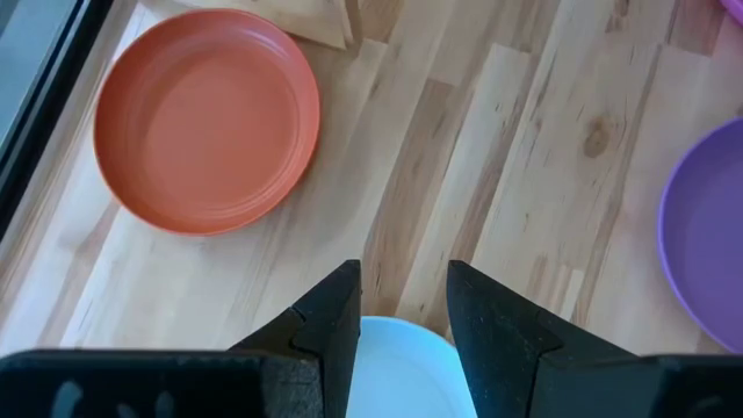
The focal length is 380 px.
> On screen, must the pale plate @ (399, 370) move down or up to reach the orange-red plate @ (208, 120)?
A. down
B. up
B
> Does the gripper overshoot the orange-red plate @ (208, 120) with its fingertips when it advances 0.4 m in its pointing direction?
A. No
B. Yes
B
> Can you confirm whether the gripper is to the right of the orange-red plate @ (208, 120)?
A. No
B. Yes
B
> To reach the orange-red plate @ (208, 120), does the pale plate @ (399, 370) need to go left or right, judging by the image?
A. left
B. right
A
